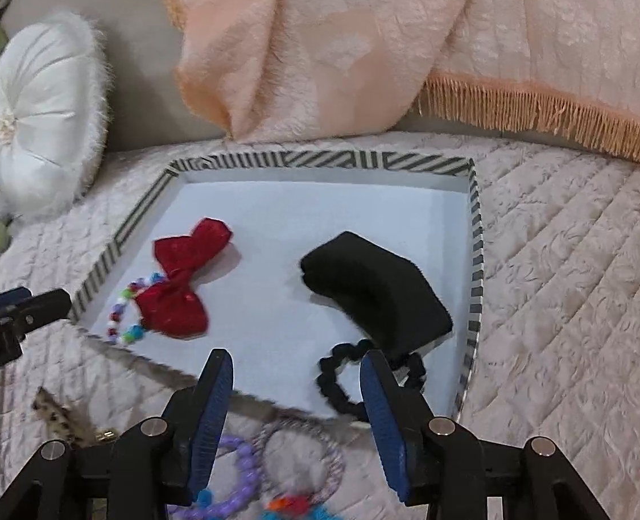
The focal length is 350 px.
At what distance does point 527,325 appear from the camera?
212 mm

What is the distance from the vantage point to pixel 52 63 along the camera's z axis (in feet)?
1.166

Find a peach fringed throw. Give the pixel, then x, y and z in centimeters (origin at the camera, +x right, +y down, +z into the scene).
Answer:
(402, 9), at (8.4, -23.8, 26.7)

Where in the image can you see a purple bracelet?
(243, 470)

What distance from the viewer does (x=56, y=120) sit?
0.384 metres

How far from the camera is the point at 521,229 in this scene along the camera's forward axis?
0.863 feet

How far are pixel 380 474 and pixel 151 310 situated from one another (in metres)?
0.211

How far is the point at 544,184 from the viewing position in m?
0.289

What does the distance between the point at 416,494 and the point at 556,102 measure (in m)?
0.380

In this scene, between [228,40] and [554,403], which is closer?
[554,403]

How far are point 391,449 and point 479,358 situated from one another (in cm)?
15.5

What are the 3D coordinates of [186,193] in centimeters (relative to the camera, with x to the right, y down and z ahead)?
(-15.7, -8.0, 39.1)

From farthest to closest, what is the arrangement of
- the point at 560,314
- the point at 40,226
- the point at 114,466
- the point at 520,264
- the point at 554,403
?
1. the point at 40,226
2. the point at 520,264
3. the point at 560,314
4. the point at 554,403
5. the point at 114,466

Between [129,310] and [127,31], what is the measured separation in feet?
1.465

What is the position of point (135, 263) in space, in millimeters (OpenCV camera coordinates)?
(-194, 2, 334)

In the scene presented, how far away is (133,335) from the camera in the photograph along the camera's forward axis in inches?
10.45

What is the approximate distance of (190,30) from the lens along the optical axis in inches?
13.31

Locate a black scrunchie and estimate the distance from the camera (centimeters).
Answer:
(345,382), 21.4 centimeters

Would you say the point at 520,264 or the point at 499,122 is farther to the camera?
the point at 499,122

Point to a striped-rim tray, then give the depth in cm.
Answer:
(322, 161), 33.0 cm

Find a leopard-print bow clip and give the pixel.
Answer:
(58, 416)

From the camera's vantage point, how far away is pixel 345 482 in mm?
175

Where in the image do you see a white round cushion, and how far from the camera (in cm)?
[44, 112], 37.6 cm
